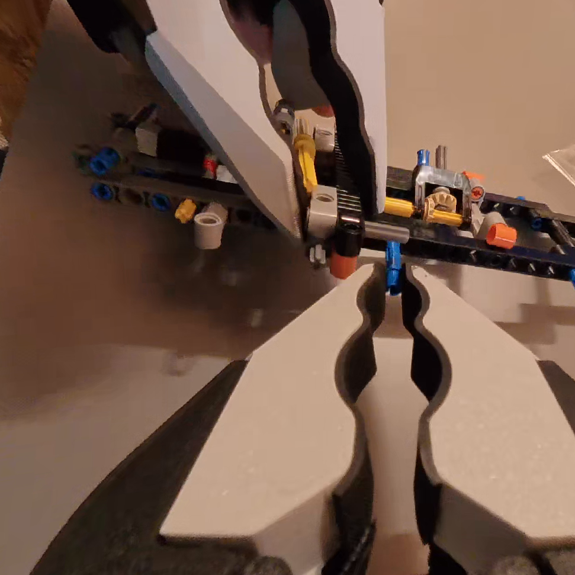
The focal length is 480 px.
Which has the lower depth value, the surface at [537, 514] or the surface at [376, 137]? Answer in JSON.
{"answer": "surface at [537, 514]"}

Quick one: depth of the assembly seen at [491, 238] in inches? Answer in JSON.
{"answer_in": 6}

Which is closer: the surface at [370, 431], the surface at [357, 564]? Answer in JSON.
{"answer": "surface at [357, 564]"}

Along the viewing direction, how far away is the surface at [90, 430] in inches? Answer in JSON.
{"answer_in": 7}

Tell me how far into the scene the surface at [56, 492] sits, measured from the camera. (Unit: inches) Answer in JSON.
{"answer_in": 6}

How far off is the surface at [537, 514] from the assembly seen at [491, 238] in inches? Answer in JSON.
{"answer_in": 5}

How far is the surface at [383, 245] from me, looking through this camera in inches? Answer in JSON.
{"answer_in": 6}

